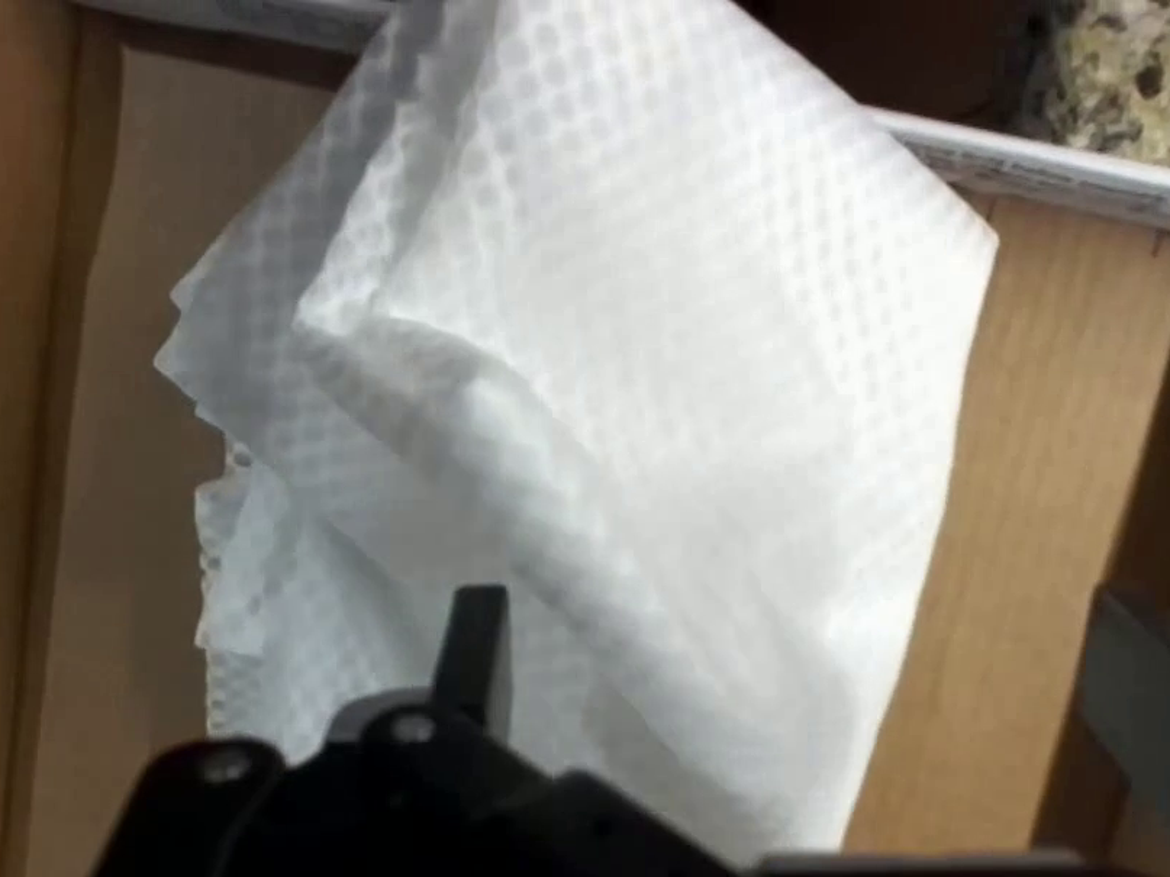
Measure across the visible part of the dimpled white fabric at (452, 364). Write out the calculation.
Physical span ≈ 16.8 cm
Endpoints: (178, 301), (946, 480)
Span in pixels = √((946 - 178)² + (480 - 301)²) = 789 px
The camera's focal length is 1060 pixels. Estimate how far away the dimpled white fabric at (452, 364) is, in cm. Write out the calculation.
Distance from the camera = focal length × physical span / span in pixels = 1060 × 16.8 / 789 = 22.6 cm
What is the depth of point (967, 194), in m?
0.271
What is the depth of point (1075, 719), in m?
0.298
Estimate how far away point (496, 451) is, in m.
0.194
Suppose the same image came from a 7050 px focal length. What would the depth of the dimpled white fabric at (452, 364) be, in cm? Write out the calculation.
Distance from the camera = focal length × physical span / span in pixels = 7050 × 16.8 / 789 = 150.1 cm
